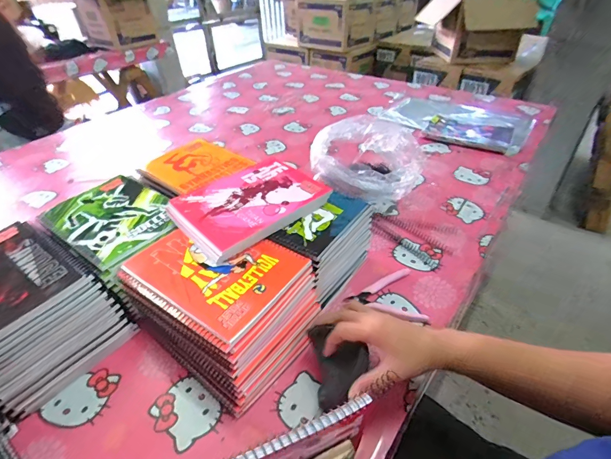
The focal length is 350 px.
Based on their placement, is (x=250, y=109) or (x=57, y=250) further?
(x=250, y=109)

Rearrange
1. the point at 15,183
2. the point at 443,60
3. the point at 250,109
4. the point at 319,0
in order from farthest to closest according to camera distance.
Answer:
the point at 319,0 → the point at 443,60 → the point at 250,109 → the point at 15,183

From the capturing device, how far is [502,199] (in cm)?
73.2

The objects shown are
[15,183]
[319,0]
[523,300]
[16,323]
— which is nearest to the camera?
[16,323]

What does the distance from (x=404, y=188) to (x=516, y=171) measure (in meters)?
0.314

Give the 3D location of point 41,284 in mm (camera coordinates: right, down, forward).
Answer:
(-326, 68, 431)

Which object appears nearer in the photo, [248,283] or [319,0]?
[248,283]

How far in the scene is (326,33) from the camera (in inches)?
90.50

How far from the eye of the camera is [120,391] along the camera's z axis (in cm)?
44.3

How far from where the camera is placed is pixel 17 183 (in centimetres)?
85.1

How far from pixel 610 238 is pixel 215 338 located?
2300 mm

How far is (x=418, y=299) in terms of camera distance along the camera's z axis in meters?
0.542

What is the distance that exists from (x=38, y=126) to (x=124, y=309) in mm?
1431

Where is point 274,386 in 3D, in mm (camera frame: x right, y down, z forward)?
(-39, 197, 439)

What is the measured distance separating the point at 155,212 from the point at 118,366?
22.4 cm

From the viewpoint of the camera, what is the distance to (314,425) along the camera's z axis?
0.257 metres

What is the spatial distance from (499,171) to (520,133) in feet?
0.666

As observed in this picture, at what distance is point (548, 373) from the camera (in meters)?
0.360

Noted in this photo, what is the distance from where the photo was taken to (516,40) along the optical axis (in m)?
1.748

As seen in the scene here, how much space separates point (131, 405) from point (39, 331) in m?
0.140

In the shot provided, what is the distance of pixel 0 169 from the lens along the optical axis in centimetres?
90.5

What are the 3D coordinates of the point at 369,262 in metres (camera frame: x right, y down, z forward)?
(0.111, 0.057, 0.603)

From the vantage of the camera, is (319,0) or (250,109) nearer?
(250,109)
